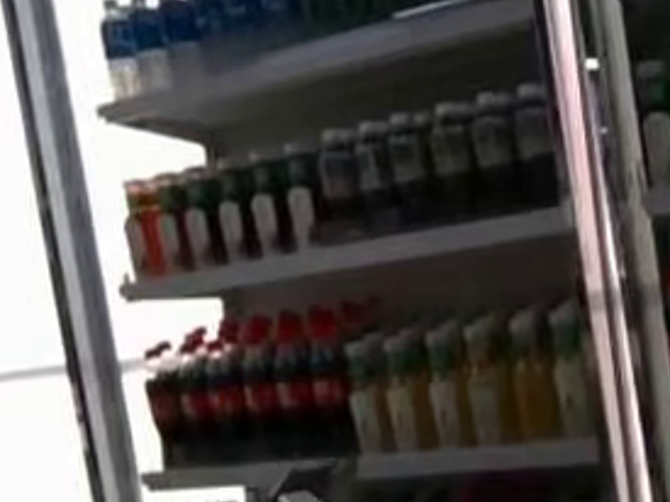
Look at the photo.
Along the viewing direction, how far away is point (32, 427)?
Approx. 268.1 cm.
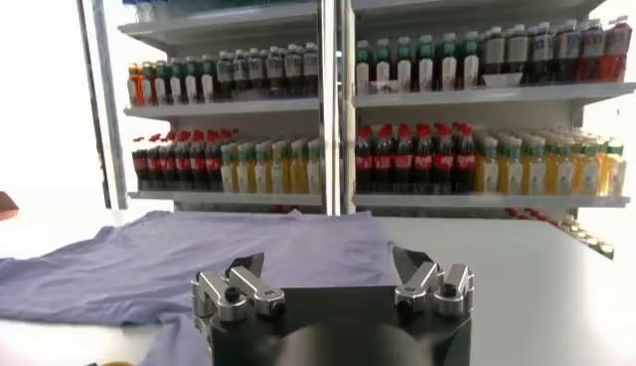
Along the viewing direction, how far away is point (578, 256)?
Approx. 40.7 cm.
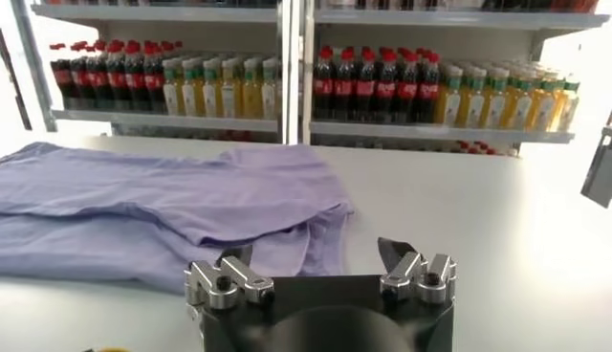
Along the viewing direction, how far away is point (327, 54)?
Approx. 105.2 cm.
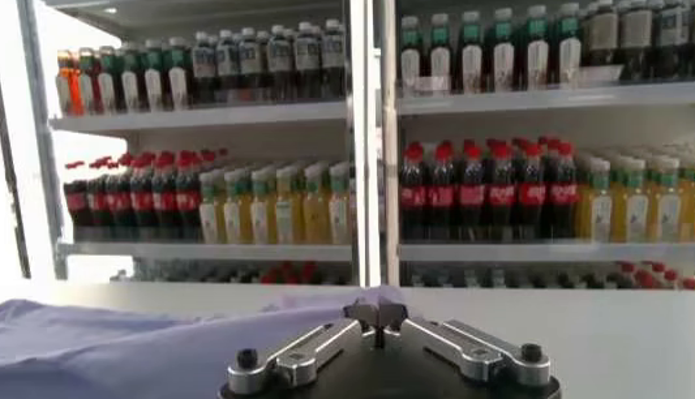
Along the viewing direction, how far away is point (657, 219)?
Approx. 94.1 cm.
